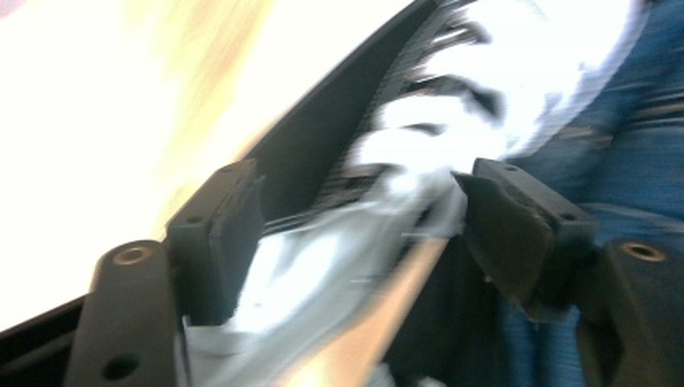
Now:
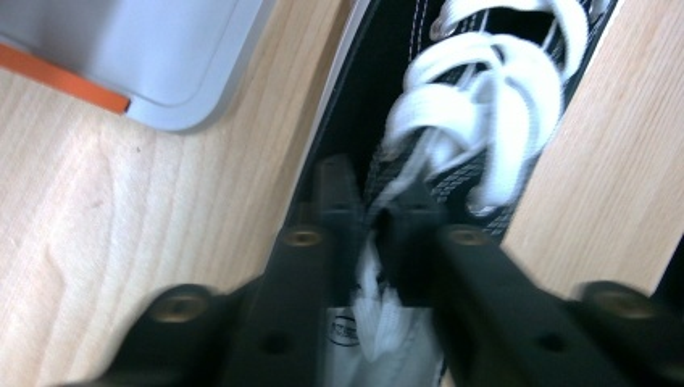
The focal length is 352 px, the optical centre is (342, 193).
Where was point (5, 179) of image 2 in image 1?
out of view
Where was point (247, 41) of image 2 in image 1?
out of view
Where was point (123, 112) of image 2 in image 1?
out of view
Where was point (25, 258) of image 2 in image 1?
out of view
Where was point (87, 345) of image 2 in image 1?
out of view
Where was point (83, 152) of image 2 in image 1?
out of view
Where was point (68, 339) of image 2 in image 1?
out of view
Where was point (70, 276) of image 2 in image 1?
out of view
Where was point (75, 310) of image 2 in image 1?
out of view
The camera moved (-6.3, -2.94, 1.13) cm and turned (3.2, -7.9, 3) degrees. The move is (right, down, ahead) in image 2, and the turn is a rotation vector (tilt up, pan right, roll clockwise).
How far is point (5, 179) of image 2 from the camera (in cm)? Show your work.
Same point in image 1: out of view, so can't triangulate
Estimated depth ≈ 14.7 cm
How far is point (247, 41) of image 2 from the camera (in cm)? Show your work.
Same point in image 1: out of view, so can't triangulate
Estimated depth ≈ 14.1 cm
